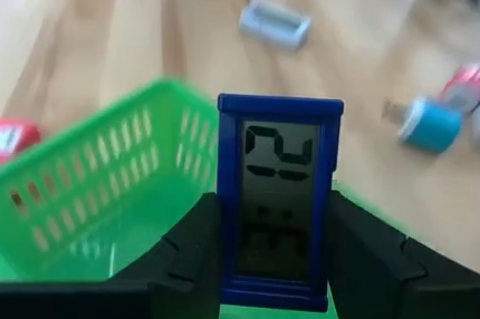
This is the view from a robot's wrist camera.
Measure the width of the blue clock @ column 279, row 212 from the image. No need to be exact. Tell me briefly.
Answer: The blue clock @ column 279, row 212 is approximately 3 cm in width.
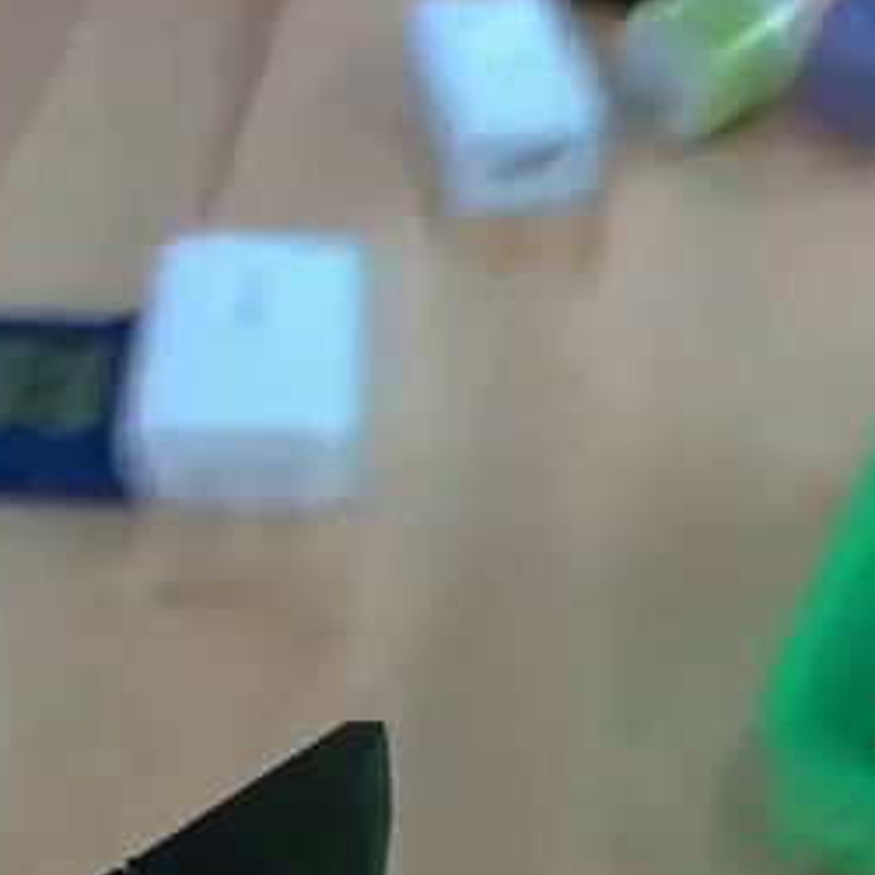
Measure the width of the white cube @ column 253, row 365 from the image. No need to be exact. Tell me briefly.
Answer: The white cube @ column 253, row 365 is approximately 4 cm in width.
